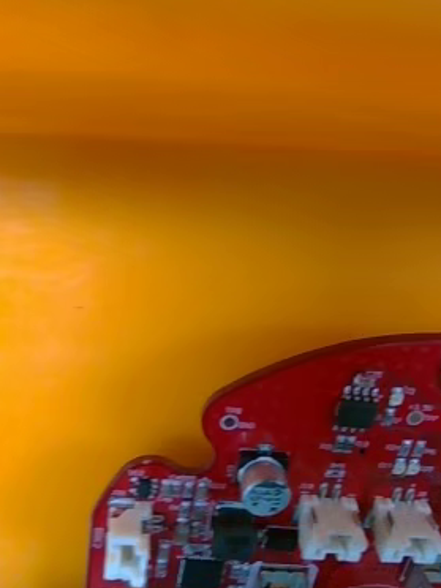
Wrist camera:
**Question:** Is pixel (171, 435) at less than 0.19 m from the camera?
**Answer:** Yep

**Question:** please estimate depth for pixel (56, 233)
**Answer:** 0.084 m

**Question:** How far from the camera would you say pixel (32, 323) is?
**Answer:** 0.086 m

**Question:** How far off is pixel (435, 248) from whoever took this picture?
**Answer:** 0.092 m

**Question:** Range to pixel (204, 147)?
**Answer:** 0.084 m

**Question:** how about pixel (302, 7), is it farther than 0.04 m from the camera
**Answer:** Yep

**Question:** How far off is pixel (32, 323) from pixel (171, 435)?
**Answer:** 0.027 m

